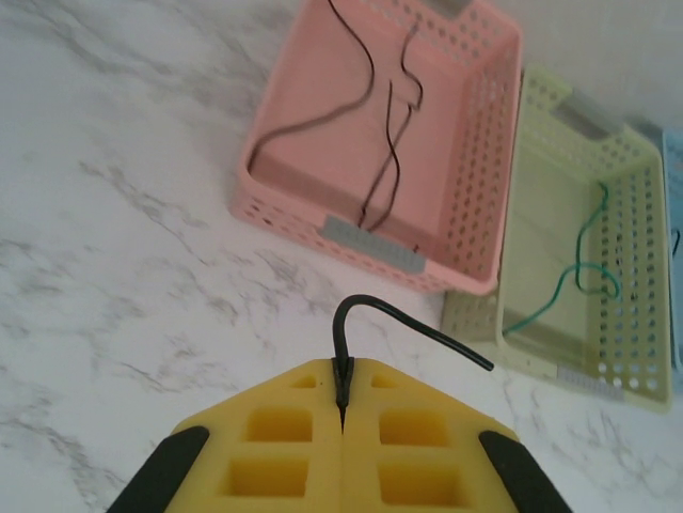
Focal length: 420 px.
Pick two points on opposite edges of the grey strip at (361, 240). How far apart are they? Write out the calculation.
True size ≈ 7.8 cm
Opposite edges: (324, 225), (424, 267)
Size in pixels = √((424 - 324)² + (267 - 225)²) = 108 px
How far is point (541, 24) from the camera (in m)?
0.463
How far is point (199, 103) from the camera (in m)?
0.346
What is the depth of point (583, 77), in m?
0.504
